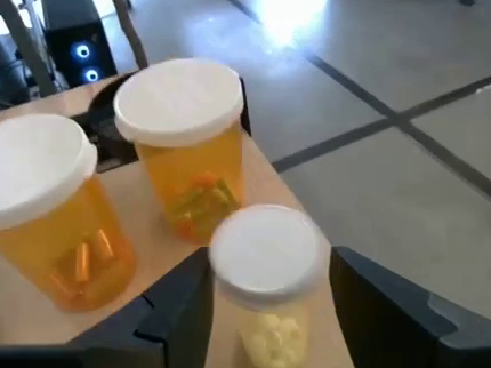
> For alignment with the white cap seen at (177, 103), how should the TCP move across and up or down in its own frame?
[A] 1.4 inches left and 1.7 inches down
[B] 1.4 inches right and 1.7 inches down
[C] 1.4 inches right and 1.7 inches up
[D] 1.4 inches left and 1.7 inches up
D
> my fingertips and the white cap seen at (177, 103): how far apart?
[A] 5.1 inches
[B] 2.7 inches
B
